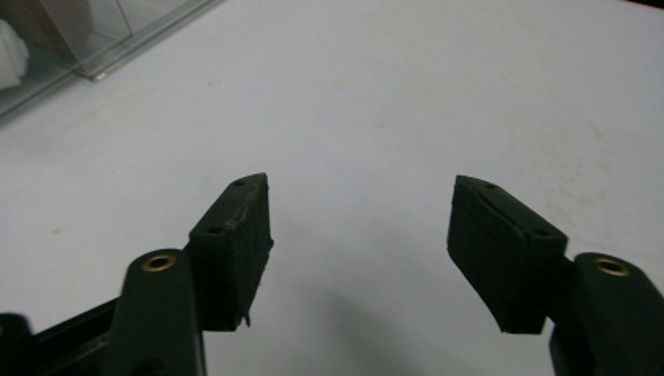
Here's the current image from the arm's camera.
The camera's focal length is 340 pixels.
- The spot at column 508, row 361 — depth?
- 0.132 meters
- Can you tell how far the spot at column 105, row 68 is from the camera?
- 0.212 meters
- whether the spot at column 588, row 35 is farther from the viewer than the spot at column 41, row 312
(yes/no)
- yes
